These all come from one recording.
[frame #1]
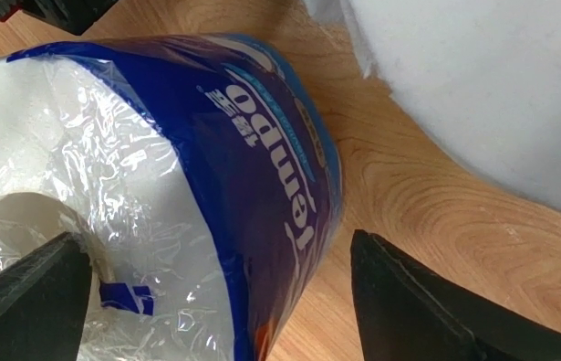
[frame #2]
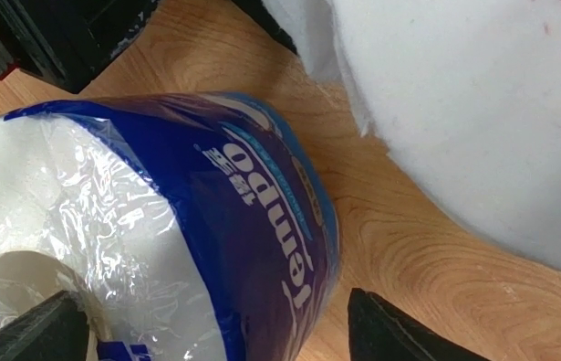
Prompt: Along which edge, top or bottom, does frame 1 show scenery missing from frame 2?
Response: bottom

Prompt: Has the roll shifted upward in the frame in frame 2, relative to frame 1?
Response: no

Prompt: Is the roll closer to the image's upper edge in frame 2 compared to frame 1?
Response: no

